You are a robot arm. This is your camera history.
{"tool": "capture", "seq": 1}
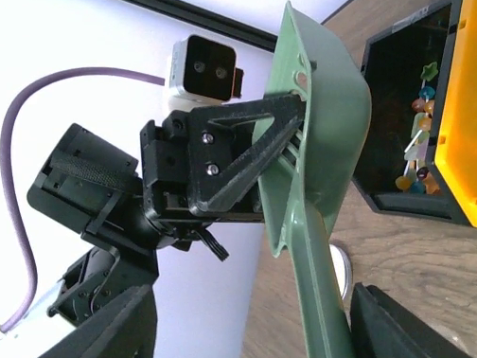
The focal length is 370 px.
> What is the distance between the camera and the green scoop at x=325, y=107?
Around 4.9 inches.
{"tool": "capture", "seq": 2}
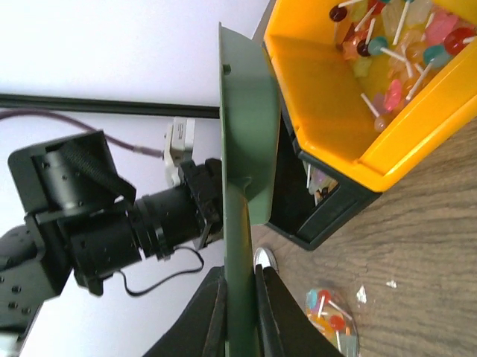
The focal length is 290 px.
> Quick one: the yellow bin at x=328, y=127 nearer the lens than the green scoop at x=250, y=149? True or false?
false
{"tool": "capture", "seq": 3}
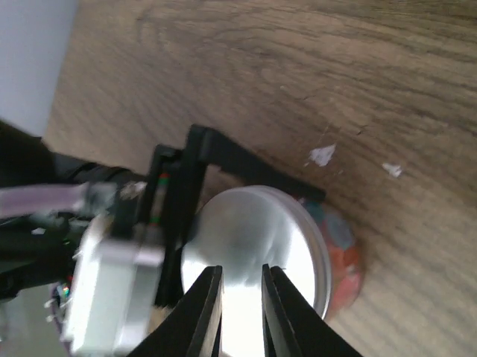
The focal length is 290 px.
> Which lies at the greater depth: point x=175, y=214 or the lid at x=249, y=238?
Point x=175, y=214 is more distant.
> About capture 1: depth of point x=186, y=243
Point x=186, y=243 sits about 12.5 inches away.
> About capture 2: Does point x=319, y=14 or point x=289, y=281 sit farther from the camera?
That would be point x=289, y=281.
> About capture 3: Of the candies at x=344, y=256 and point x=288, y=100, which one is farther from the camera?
My answer is point x=288, y=100.
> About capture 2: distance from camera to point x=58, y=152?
Roughly 8.7 inches from the viewpoint.
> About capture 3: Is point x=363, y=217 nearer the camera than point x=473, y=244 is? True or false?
false
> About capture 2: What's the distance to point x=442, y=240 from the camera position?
About 7.6 inches from the camera.
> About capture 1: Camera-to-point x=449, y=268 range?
12.8 inches.
